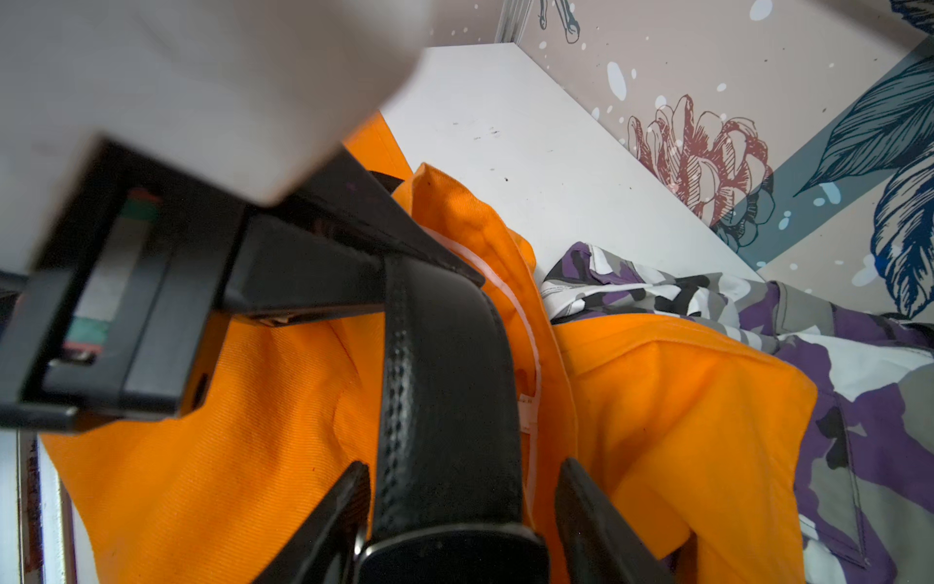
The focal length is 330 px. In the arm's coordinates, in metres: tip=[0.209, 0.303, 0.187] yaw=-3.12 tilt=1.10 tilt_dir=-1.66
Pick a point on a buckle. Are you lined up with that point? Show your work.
Buckle: pixel (450, 556)
Going straight down, the gripper lands at: (466, 475)
Offset right in the image ≈ -0.008 m
Offset up in the image ≈ -0.017 m
Image right, in the arm's axes = (cos(yaw), sin(yaw)) = (cos(-3.12), sin(-3.12)) = (-1.000, -0.022)
Image up, in the arm's axes = (-sin(yaw), cos(yaw)) = (0.022, -1.000)
Move = offset right × image right + offset up × image up = -0.008 × (-1.000, -0.022) + (-0.017) × (0.022, -1.000) = (0.008, 0.017) m
Target = tip + move = (0.209, 0.303) + (0.008, 0.017) = (0.217, 0.320) m
Length of the move = √(0.008² + 0.017²) = 0.019 m
Lined up (within 0.02 m)? 0.019 < 0.02, so yes
